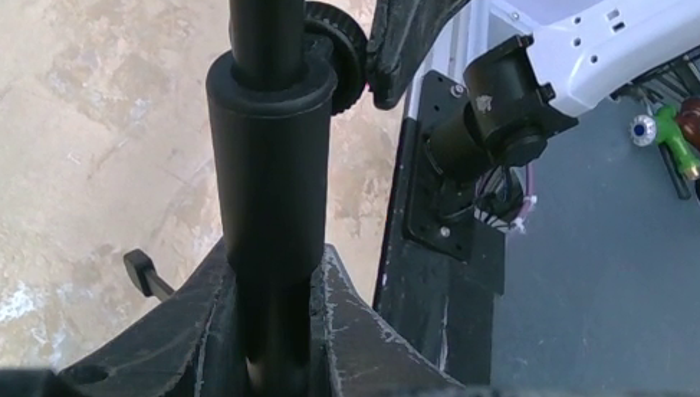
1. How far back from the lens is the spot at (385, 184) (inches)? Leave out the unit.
22.1
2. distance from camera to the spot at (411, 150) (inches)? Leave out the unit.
23.0
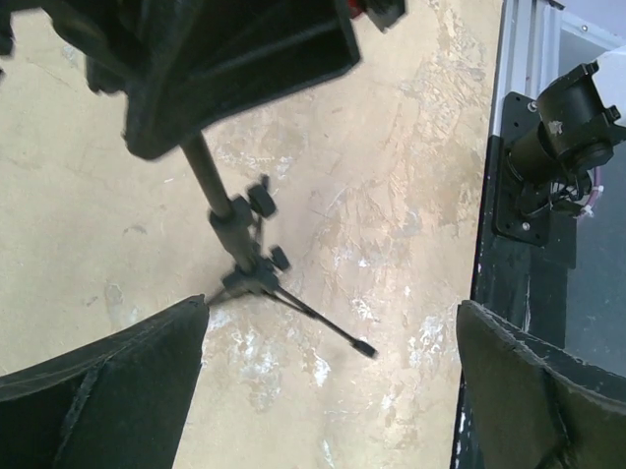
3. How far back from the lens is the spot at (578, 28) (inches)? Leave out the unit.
23.3
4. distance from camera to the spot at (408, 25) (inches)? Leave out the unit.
21.1
